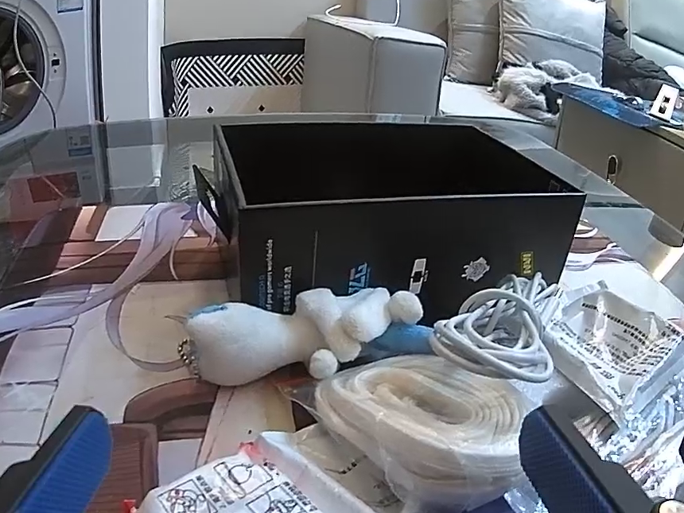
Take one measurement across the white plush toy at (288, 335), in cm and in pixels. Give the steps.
Actual span ≈ 8.1 cm
Endpoints: (182, 345), (390, 327)
Span in the image = √((390 - 182)² + (345 - 327)²) = 209 px
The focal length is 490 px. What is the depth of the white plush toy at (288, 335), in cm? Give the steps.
Distance from the camera = focal length × actual span / span in the image = 490 × 8.1 / 209 = 19.0 cm
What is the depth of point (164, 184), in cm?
38.0
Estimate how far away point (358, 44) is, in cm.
109.6
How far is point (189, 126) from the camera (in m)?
0.54
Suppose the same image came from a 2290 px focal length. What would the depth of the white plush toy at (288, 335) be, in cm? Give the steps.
Distance from the camera = focal length × actual span / span in the image = 2290 × 8.1 / 209 = 88.8 cm
